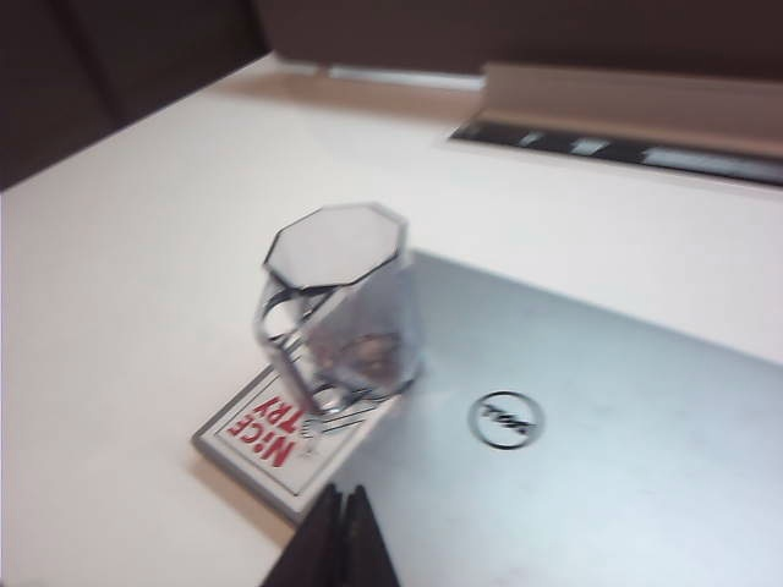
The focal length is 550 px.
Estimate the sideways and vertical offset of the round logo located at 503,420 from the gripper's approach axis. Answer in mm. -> Shift 66 mm to the right and 152 mm down.
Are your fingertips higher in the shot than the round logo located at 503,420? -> No.
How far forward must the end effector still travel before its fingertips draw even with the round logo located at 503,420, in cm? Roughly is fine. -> Roughly 18 cm ahead of the tips.
